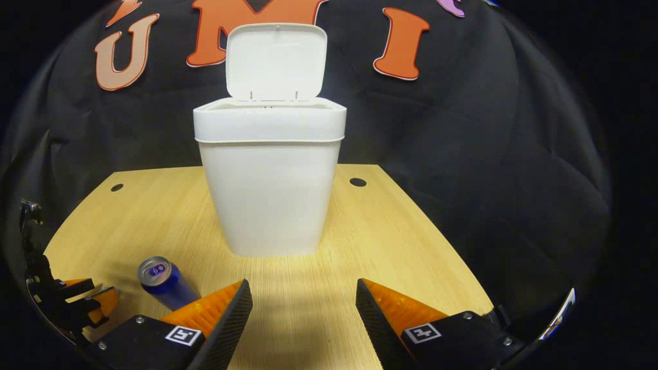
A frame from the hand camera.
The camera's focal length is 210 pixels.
camera-to-surface at (439,94) distance: 21.7 inches
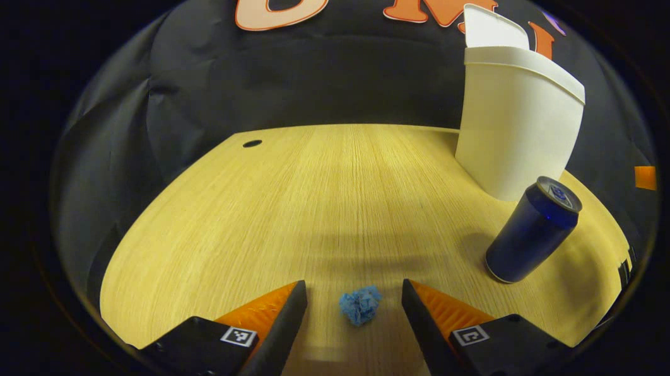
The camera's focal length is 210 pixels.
camera-to-surface at (308,196) distance: 11.0 inches
